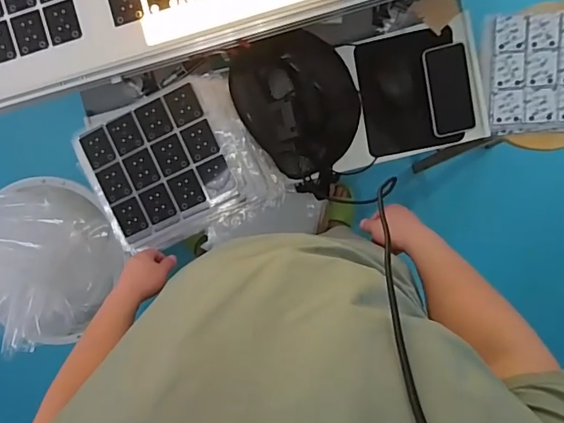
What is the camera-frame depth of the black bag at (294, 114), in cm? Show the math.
Edges: (264, 38), (331, 171)
Actual span across the view ≈ 27.6 cm
Span in pixels = √((331 - 264)² + (171 - 38)²) = 149 px
Focal length ≈ 450 px
Depth = focal length × actual span / span in pixels = 450 × 27.6 / 149 = 83.4 cm
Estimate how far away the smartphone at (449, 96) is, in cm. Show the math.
Edges: (443, 45), (456, 135)
Actual span across the view ≈ 17.1 cm
Span in pixels = √((456 - 443)² + (135 - 45)²) = 91 px
Depth = focal length × actual span / span in pixels = 450 × 17.1 / 91 = 84.6 cm
